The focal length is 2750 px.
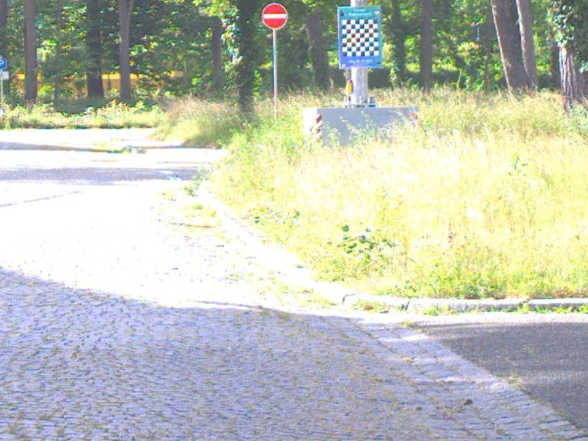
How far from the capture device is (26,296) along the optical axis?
19.2m

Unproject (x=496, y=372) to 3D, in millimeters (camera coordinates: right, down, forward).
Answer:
(1077, 808, 14881)

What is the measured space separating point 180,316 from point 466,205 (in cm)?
500

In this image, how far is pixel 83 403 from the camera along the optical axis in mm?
12873

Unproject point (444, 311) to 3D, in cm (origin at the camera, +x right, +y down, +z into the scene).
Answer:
(104, 62, 1918)

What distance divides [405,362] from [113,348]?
1647 mm

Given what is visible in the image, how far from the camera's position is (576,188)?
77.1ft

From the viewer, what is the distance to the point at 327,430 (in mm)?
12165

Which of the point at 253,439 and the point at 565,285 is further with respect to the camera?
the point at 565,285

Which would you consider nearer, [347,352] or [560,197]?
[347,352]

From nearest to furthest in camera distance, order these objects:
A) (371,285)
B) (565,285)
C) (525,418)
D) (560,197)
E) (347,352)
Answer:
(525,418)
(347,352)
(565,285)
(371,285)
(560,197)

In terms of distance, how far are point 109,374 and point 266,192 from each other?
59.2ft

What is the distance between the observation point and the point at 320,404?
1318cm

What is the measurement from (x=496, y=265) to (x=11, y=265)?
455 centimetres

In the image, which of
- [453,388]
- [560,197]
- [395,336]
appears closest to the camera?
[453,388]

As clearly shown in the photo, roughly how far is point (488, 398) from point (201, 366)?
1703 mm

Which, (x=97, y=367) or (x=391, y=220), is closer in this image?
(x=97, y=367)

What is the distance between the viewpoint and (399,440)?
1210cm

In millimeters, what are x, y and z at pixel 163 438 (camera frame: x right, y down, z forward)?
(-552, 916, 11631)

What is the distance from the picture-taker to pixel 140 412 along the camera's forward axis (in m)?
12.6

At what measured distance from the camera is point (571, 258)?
19.7 metres

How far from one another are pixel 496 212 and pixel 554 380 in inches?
226

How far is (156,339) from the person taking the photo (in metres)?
16.0
